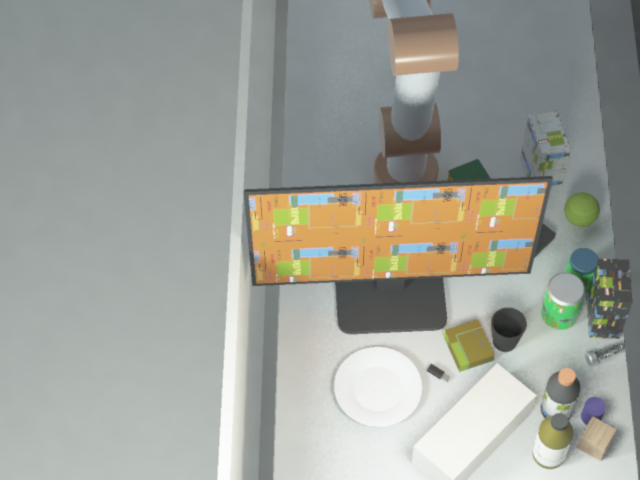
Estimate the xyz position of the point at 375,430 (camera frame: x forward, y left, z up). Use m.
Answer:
(2.858, -0.107, -0.366)

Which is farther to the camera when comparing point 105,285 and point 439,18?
point 105,285

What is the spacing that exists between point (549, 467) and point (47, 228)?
1.643m

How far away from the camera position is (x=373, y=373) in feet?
9.566

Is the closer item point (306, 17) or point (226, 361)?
point (226, 361)

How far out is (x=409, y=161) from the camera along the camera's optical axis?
9.966ft

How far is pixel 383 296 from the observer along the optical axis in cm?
299.7

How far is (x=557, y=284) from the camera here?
2895 millimetres

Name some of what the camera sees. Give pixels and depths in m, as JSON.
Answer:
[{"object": "block", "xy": [596, 438], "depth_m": 2.792}, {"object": "plate", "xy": [378, 386], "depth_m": 2.901}]

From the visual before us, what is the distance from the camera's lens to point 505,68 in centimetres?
330.3

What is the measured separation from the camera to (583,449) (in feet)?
9.267

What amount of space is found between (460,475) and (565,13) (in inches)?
46.72

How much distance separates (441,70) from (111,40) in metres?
1.752

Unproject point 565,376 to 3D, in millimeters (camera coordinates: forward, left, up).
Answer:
(2749, -454, -253)

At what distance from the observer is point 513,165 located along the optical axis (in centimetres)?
317.0

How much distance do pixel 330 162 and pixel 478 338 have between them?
0.525m

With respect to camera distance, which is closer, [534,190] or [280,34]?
[534,190]

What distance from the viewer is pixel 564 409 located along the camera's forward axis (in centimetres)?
280.5
